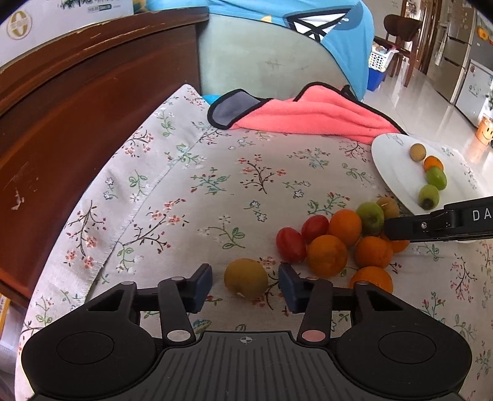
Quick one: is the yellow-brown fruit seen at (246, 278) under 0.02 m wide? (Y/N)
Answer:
N.
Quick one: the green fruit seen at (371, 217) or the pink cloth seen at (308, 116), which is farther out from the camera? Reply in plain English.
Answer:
The farther one is the pink cloth.
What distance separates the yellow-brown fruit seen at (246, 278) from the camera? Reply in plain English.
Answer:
Roughly 0.147 m from the viewpoint.
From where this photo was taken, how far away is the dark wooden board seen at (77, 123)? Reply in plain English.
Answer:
I'd estimate 0.158 m.
